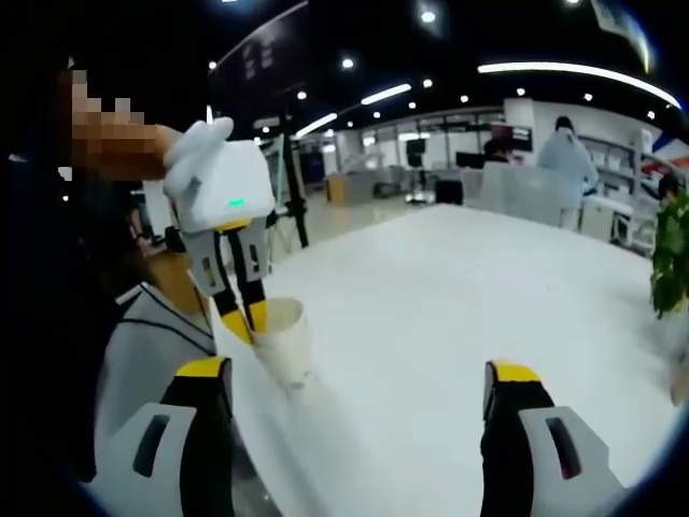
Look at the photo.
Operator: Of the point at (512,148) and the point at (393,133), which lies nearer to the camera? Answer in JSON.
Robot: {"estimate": "point at (512,148)"}
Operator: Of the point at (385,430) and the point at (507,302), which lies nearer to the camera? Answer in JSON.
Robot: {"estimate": "point at (385,430)"}
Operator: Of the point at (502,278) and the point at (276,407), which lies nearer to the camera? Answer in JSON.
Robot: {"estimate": "point at (276,407)"}
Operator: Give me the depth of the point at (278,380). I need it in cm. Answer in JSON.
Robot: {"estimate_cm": 23.1}
